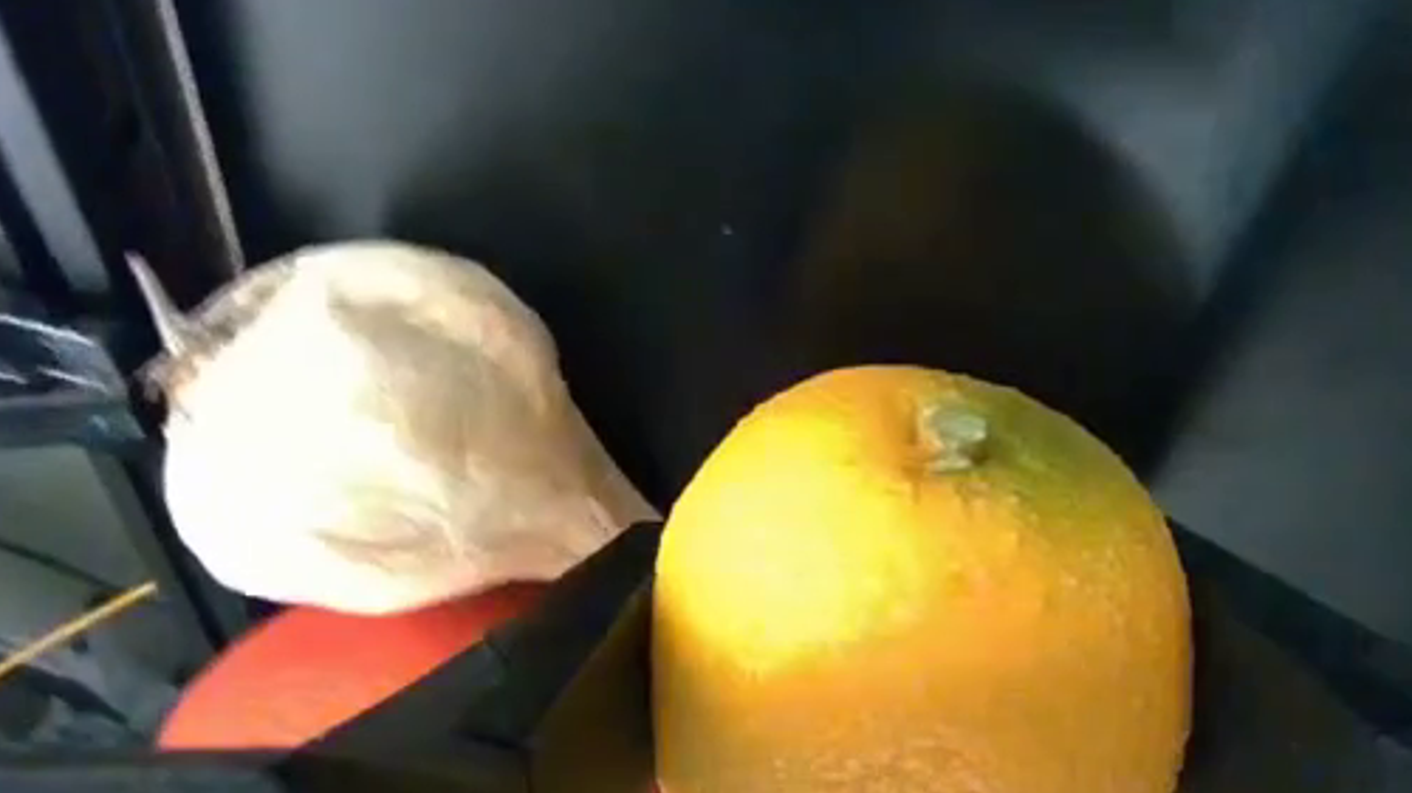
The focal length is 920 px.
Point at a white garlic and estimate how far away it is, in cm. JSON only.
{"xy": [393, 475], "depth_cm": 9.7}
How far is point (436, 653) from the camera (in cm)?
12.1
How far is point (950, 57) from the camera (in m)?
0.085
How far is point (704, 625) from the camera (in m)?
0.080
